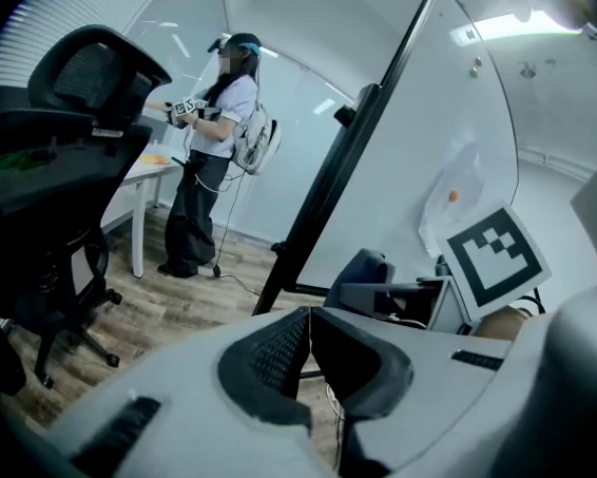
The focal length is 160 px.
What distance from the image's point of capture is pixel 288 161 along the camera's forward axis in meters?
1.926

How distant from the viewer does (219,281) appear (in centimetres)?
125.1

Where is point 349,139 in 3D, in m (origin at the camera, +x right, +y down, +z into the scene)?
(0.063, -0.123, 0.171)

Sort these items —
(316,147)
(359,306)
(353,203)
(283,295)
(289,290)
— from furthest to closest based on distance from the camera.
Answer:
(316,147)
(283,295)
(289,290)
(353,203)
(359,306)

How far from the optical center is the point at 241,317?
105.6 cm

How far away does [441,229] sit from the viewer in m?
0.307

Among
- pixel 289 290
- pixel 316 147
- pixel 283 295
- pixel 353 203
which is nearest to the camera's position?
pixel 353 203

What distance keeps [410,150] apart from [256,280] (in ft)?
4.912

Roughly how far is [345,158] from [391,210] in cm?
13.1

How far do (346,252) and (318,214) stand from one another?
9.5 cm

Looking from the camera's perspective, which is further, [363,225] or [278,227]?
[278,227]

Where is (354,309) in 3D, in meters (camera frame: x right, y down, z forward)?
(0.059, 0.076, 0.155)

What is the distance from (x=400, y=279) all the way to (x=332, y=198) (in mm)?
297

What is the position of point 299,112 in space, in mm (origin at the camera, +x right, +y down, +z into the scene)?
(-12, -1587, 1661)

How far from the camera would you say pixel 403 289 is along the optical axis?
0.115 meters

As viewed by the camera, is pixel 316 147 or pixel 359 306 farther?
pixel 316 147

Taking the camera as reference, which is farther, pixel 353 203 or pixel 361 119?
pixel 353 203

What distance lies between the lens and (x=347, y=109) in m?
0.159

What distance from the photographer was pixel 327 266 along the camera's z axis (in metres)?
0.265

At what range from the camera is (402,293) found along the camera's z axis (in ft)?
0.381

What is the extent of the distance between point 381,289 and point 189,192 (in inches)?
45.28

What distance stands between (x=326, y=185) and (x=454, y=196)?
13.33 inches

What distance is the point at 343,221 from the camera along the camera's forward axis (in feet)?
0.761
